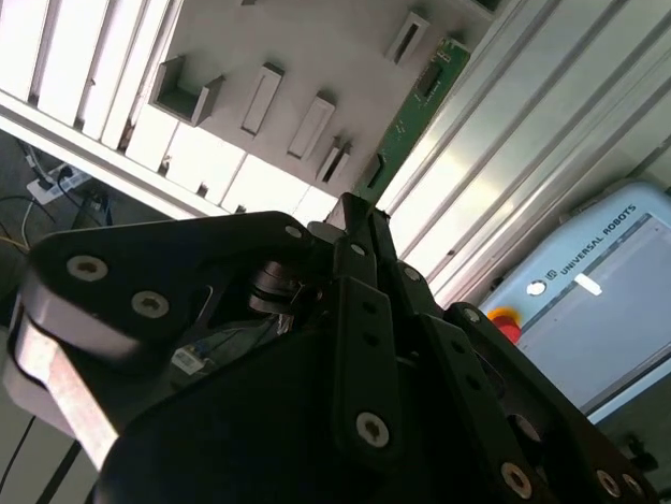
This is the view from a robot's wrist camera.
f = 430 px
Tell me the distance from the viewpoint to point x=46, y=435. Around 145.8 cm
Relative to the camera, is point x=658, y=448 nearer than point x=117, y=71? No
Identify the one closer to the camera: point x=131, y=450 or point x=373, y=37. Point x=131, y=450
